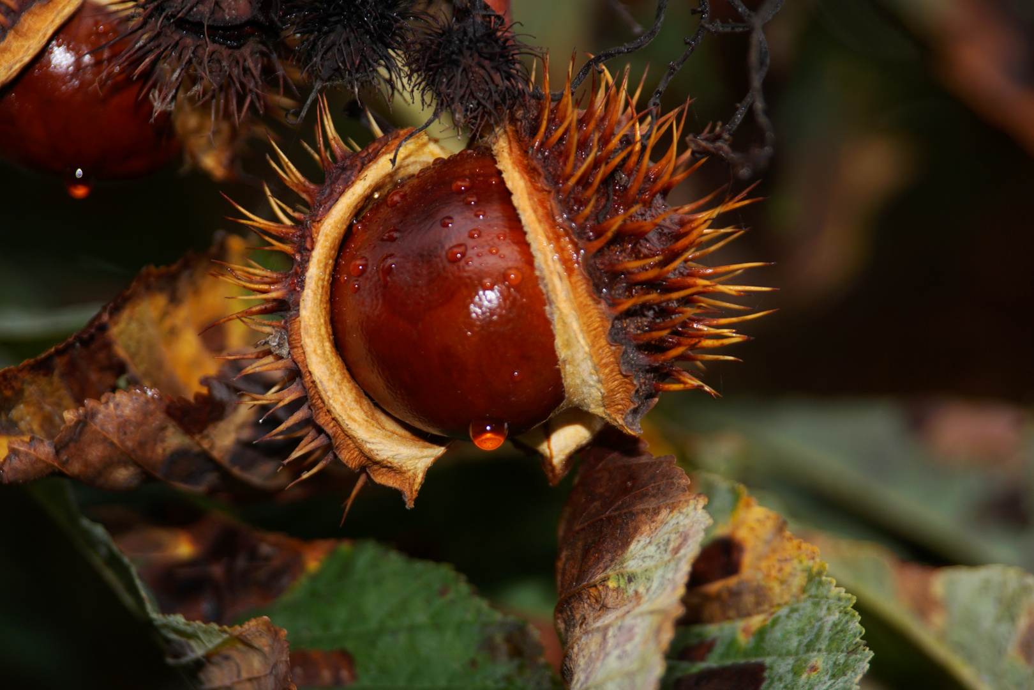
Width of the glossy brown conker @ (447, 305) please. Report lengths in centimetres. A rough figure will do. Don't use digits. Three centimetres.
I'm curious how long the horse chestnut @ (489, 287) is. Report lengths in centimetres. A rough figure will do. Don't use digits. Six centimetres.
